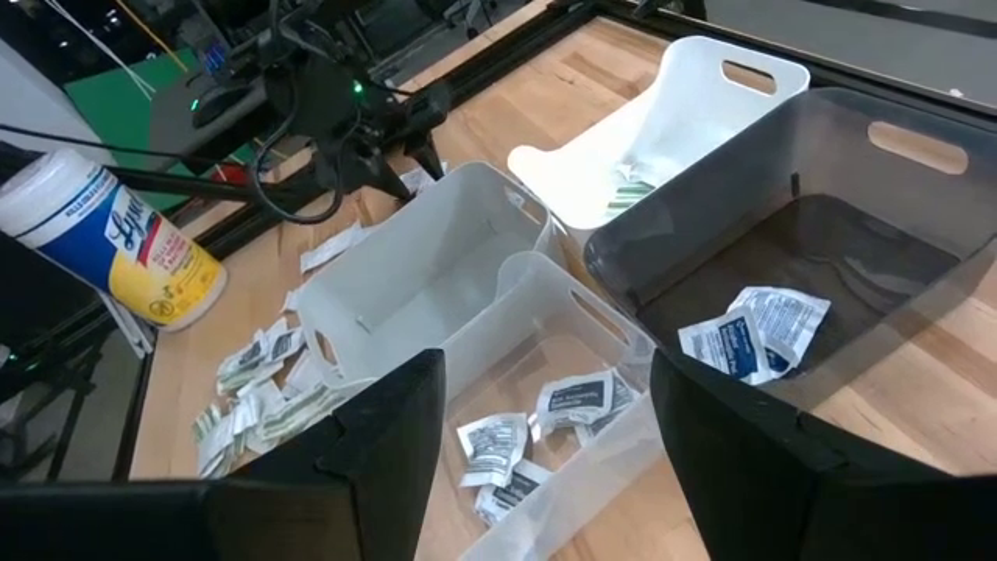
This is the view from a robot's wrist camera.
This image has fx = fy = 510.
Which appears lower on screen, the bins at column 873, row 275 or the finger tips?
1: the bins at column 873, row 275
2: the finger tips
2
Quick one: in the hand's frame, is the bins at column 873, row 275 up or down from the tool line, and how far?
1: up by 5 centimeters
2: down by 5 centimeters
2
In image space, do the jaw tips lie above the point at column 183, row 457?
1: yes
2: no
1
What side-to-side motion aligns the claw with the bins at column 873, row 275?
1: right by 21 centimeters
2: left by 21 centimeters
1
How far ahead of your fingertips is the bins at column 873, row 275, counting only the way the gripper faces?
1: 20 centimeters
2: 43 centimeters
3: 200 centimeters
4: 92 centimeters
1
